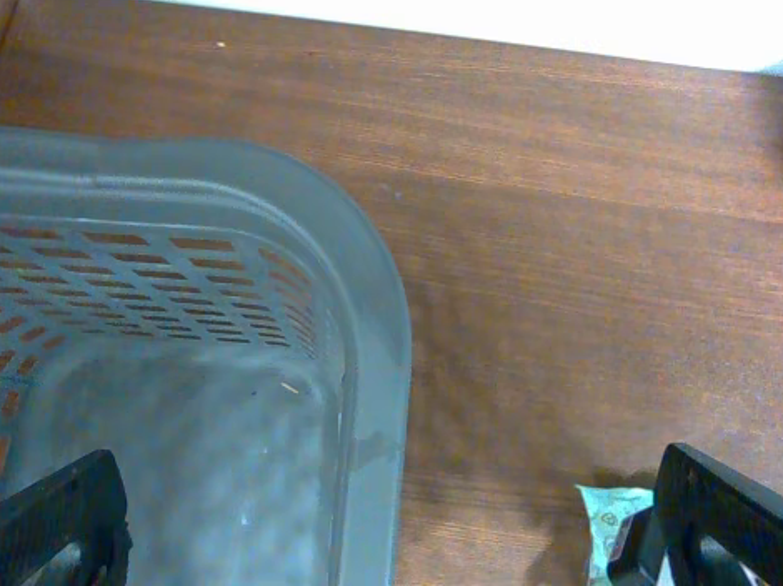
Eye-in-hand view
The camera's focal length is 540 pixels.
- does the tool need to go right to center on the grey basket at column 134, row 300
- Nope.
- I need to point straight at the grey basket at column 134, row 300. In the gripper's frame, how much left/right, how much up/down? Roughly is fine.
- Shift 6 inches to the left and 3 inches down.
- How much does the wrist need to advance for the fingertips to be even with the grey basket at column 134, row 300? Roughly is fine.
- The grey basket at column 134, row 300: 8 inches.
